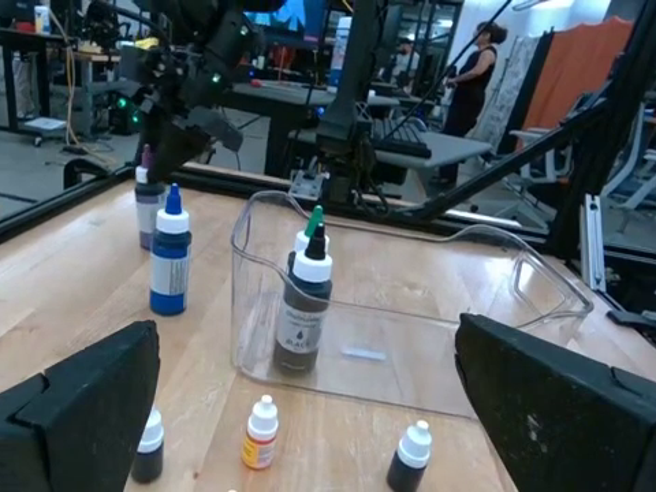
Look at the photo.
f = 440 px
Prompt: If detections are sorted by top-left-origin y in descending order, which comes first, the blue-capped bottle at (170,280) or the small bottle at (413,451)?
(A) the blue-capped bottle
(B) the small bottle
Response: (B) the small bottle

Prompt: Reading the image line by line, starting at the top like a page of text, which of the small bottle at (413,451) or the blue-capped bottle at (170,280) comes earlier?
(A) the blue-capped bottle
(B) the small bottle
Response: (A) the blue-capped bottle

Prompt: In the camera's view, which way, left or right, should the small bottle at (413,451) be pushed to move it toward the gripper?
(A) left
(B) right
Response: (A) left

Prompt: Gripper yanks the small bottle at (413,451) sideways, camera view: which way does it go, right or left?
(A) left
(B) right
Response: (A) left

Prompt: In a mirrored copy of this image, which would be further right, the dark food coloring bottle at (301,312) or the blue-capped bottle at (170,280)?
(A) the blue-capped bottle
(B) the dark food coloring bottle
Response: (A) the blue-capped bottle

